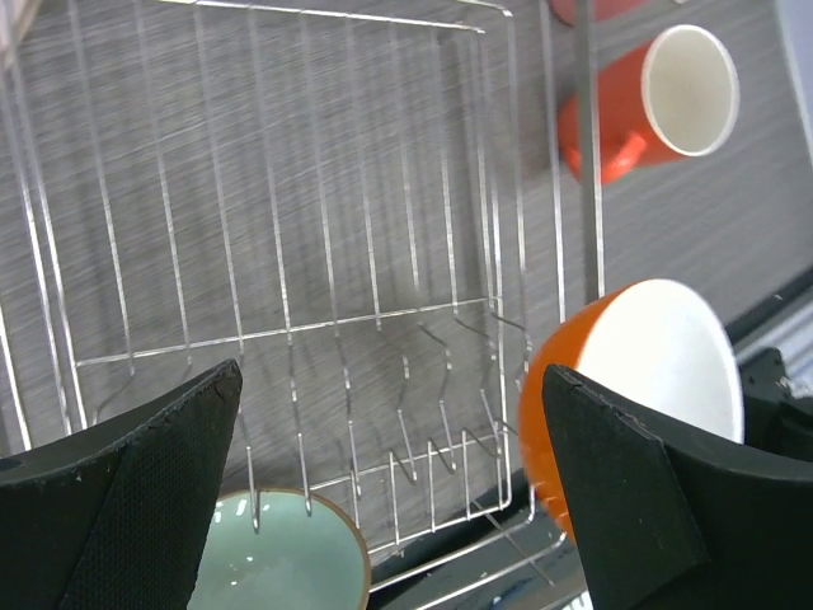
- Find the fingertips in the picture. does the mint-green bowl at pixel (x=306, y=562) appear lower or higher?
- lower
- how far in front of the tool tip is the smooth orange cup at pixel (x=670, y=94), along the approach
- 26.0 cm
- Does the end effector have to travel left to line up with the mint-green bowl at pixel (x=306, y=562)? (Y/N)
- Y
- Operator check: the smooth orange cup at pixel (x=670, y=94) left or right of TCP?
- right
